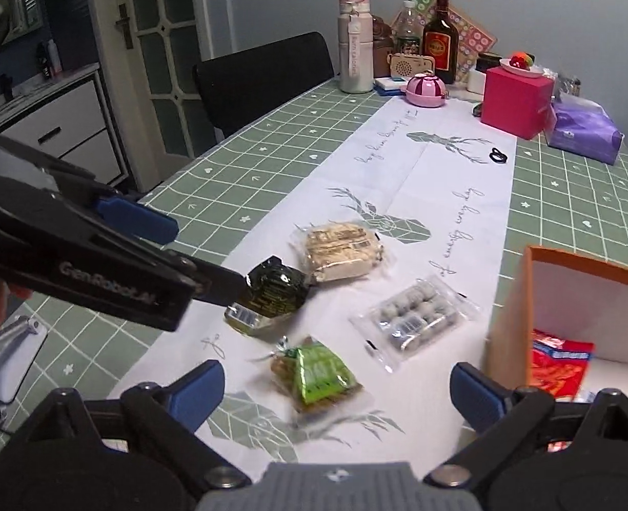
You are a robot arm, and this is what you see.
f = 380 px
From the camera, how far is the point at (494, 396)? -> The point at (494, 396) sits about 9.0 cm away.
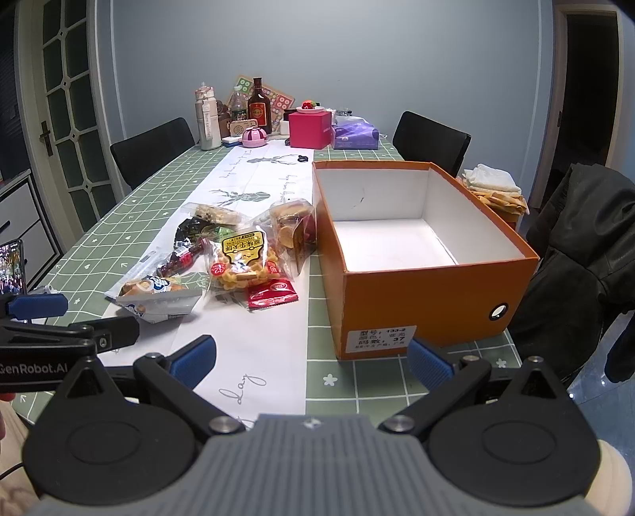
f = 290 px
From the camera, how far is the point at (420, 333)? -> The point at (420, 333) sits about 28.2 cm away.
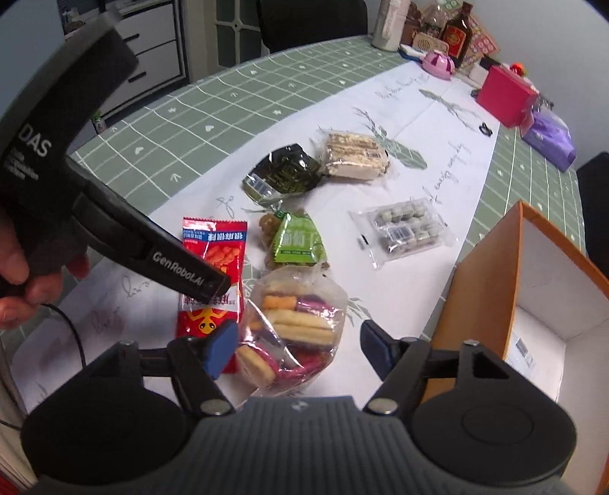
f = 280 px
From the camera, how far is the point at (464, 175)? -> The point at (464, 175) sits about 37.0 cm away.
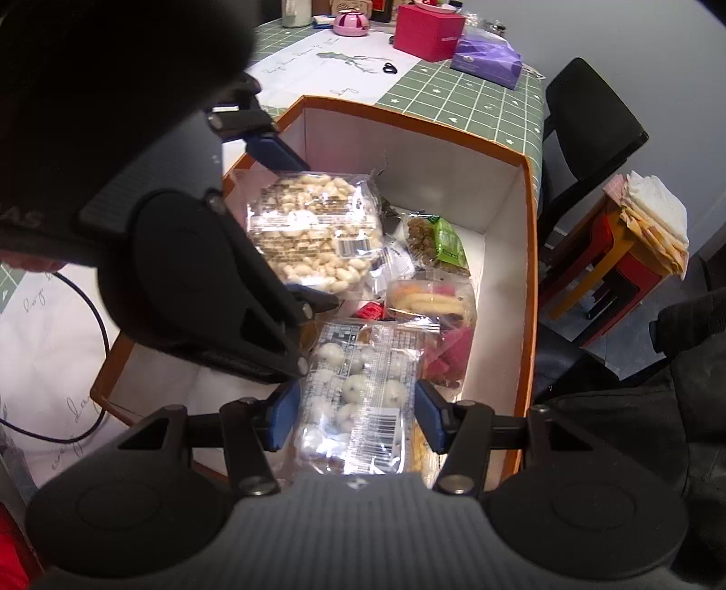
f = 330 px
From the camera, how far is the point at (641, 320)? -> The point at (641, 320) sits about 117.3 cm away.
